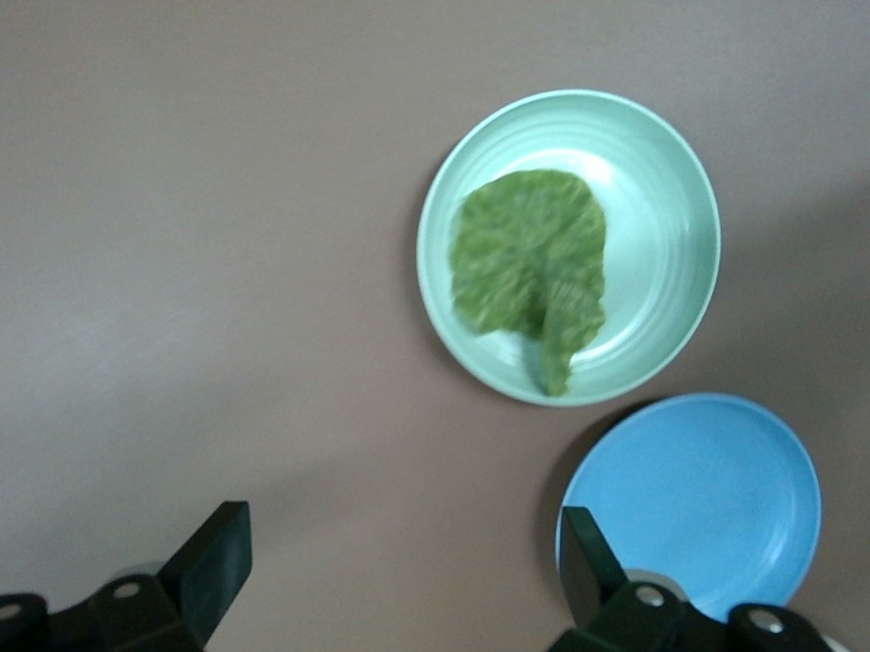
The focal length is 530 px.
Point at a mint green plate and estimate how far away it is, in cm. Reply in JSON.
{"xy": [645, 175], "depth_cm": 34.7}
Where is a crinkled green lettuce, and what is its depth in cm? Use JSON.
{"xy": [526, 254], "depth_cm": 34.2}
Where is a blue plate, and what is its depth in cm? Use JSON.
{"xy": [699, 489], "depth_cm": 38.5}
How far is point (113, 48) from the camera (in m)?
0.315
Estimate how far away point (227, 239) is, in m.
0.336
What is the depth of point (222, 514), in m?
0.142
